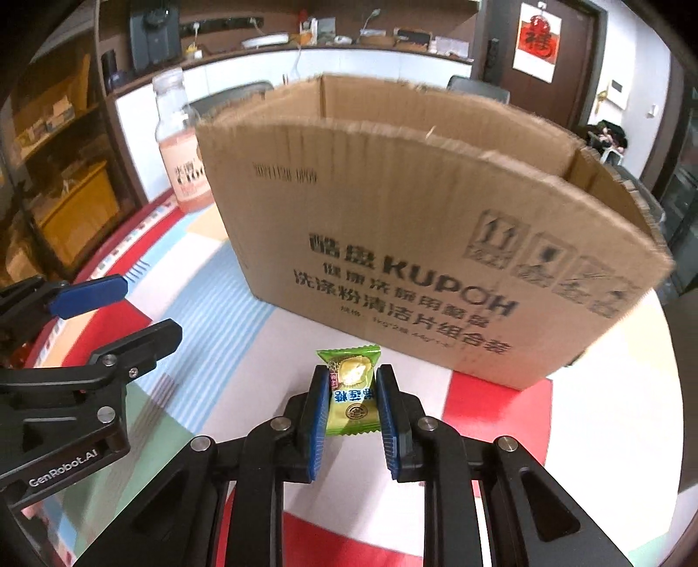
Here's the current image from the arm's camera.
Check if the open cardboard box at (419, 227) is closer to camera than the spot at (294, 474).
No.
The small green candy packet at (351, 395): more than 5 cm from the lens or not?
Yes.
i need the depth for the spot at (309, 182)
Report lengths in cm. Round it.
Approximately 10 cm.
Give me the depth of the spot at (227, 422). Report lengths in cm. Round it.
Approximately 15 cm.
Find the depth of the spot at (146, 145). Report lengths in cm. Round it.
Approximately 58 cm.
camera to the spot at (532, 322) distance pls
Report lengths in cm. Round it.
Approximately 11 cm.
